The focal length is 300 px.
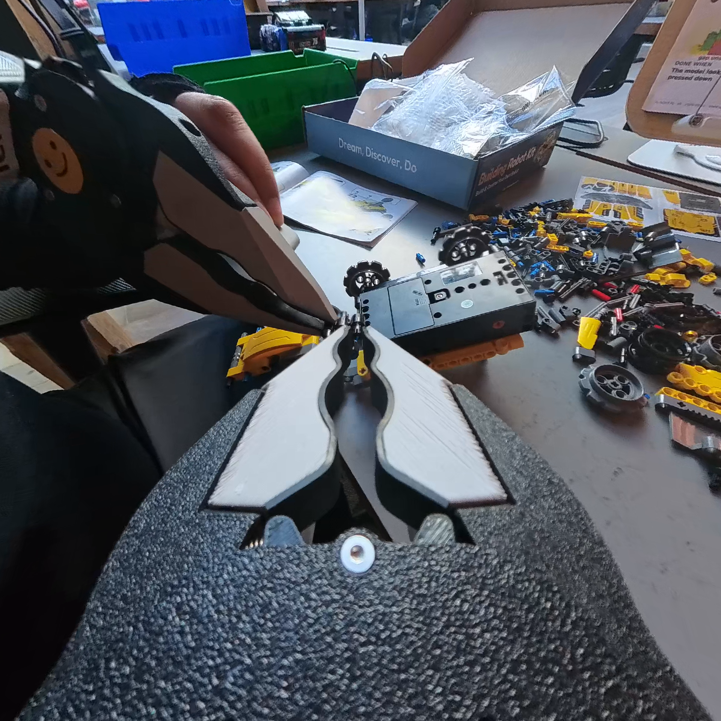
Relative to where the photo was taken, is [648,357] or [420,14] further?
[420,14]

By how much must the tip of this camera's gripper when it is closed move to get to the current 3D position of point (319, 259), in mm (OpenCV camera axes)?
(-45, -97, 181)

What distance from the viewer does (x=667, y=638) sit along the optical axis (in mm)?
136

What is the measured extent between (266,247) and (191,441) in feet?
0.762

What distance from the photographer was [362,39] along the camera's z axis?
2438 mm

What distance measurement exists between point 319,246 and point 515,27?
1.920 feet

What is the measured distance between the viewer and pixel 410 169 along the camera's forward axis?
1.305 ft

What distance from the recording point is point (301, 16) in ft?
2.576

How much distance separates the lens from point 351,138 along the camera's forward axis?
0.436 meters

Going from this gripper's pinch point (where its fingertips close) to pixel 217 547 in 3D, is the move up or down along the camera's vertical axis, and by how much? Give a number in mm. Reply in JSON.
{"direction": "down", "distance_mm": 49}

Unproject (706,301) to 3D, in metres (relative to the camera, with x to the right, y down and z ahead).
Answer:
(0.311, -0.053, 0.272)

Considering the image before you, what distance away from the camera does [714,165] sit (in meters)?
0.434

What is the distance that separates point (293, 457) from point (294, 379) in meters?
0.032

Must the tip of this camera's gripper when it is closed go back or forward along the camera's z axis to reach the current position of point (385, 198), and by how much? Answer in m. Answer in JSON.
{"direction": "forward", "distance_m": 0.267}

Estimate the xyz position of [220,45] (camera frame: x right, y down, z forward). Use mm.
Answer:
(-313, -707, 679)

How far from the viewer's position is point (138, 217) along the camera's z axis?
0.148 metres

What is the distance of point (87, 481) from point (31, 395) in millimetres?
81

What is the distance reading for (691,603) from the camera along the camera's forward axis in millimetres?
143

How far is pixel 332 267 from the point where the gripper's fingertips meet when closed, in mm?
193

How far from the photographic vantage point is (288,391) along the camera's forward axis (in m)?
0.095

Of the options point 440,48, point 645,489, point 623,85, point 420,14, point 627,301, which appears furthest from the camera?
point 420,14

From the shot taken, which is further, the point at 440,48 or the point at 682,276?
the point at 440,48

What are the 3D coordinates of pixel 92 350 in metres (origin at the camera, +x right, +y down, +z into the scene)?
(-0.368, -0.013, 0.416)

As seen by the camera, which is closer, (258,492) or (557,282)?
(258,492)

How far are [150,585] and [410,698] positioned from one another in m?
0.044

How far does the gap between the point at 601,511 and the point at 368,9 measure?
3.842 metres

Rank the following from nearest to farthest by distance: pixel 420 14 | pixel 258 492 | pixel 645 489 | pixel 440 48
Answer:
pixel 258 492, pixel 645 489, pixel 440 48, pixel 420 14
